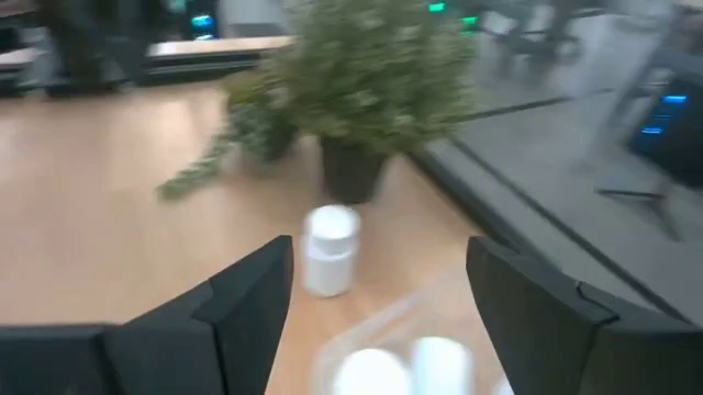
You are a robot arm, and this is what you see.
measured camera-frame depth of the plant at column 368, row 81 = 25.6 cm.
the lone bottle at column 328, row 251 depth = 26.5 cm.
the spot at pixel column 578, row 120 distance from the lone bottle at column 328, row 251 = 293.3 cm.
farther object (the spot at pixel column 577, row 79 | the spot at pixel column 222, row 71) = The spot at pixel column 577, row 79.
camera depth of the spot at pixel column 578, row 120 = 259.2 cm.
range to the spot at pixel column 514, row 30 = 297.4 cm.
